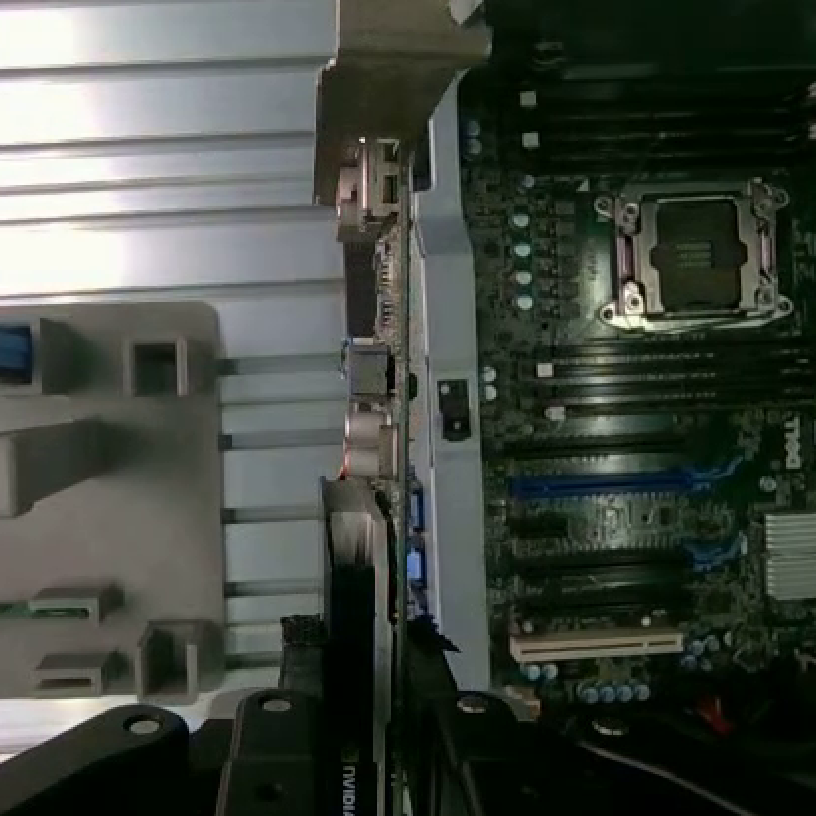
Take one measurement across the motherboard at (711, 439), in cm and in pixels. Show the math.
Actual size: about 30.7 cm
Endpoints: (711, 82), (711, 676)
Size in pixels = 676 - 82 = 594 px
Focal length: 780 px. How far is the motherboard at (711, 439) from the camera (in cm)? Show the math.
Distance from the camera = focal length * actual size / size in pixels = 780 * 30.7 / 594 = 40.3 cm
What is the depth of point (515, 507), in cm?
40.4
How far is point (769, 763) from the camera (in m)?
0.34
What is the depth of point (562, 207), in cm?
39.5
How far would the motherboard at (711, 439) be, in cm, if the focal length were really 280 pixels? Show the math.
Distance from the camera = focal length * actual size / size in pixels = 280 * 30.7 / 594 = 14.5 cm
